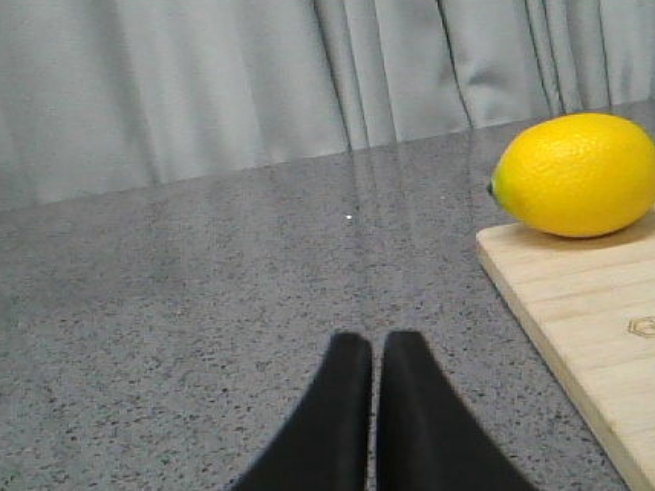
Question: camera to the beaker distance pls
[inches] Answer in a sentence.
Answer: There isn't a beaker in this view.

